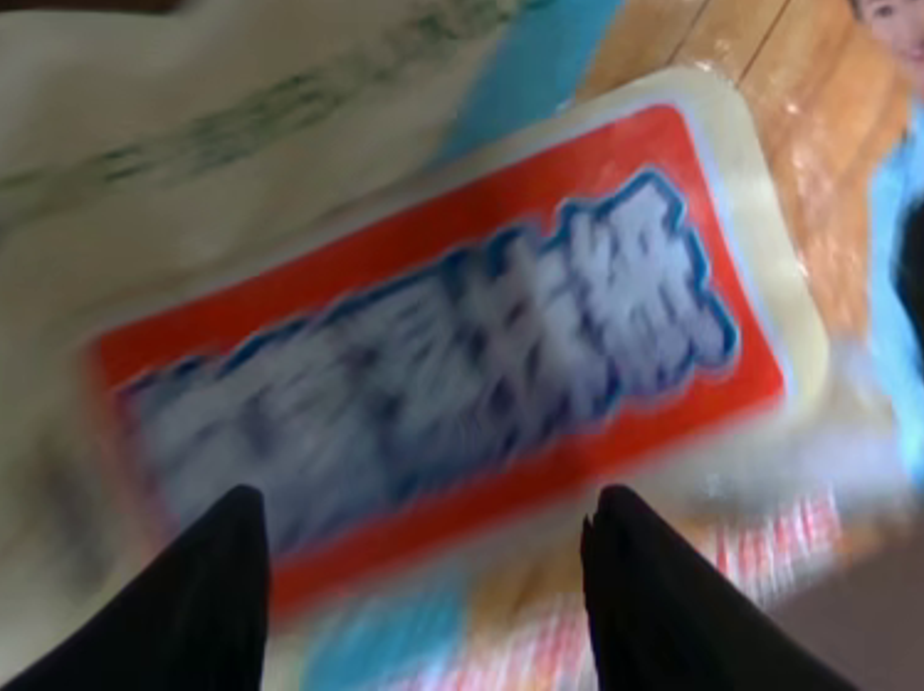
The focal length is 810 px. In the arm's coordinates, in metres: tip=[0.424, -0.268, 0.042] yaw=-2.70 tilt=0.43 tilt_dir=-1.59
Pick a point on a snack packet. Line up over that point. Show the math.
Snack packet: pixel (443, 297)
Where the gripper would land: (402, 506)
Offset right in the image ≈ 0.006 m
Offset up in the image ≈ 0.027 m
Image right, in the arm's axes = (cos(yaw), sin(yaw)) = (cos(-2.70), sin(-2.70)) = (-0.904, -0.427)
Image up, in the arm's axes = (-sin(yaw), cos(yaw)) = (0.427, -0.904)
Move = offset right × image right + offset up × image up = 0.006 × (-0.904, -0.427) + 0.027 × (0.427, -0.904) = (0.006, -0.027) m
Target = tip + move = (0.424, -0.268) + (0.006, -0.027) = (0.430, -0.295) m
Length of the move = √(0.006² + (-0.027)²) = 0.028 m
Lined up before the move (within 0.02 m)? 0.028 ≥ 0.02, so no
